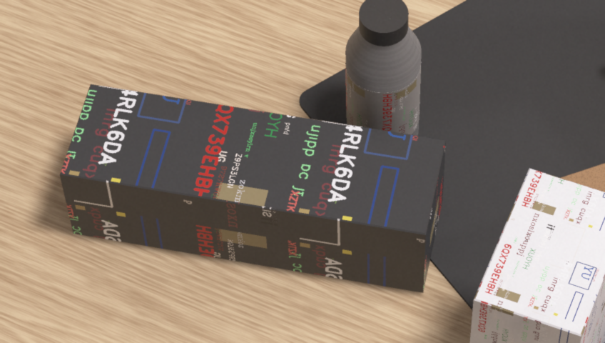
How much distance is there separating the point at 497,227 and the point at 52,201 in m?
0.285

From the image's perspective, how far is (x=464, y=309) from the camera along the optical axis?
120.8cm

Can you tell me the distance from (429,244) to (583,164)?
0.133 m

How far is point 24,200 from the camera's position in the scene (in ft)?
4.144

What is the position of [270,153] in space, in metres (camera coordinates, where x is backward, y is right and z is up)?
(-1.192, -0.020, 0.011)

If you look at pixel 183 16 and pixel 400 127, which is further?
pixel 183 16

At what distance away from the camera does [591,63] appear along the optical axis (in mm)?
1308

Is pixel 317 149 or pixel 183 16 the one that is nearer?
pixel 317 149

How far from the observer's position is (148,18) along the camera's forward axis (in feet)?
4.411

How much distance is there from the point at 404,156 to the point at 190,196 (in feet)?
0.431

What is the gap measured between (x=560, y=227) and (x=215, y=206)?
22.9 cm

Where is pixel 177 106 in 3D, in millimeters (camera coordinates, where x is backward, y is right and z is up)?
(-1214, -77, 40)

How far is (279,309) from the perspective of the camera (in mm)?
1212

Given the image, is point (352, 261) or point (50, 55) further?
point (50, 55)

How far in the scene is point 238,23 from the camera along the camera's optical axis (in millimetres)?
1340

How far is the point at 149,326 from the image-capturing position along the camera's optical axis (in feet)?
3.963

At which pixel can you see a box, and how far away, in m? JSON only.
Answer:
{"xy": [255, 186], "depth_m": 1.179}

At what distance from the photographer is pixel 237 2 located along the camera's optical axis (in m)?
1.350
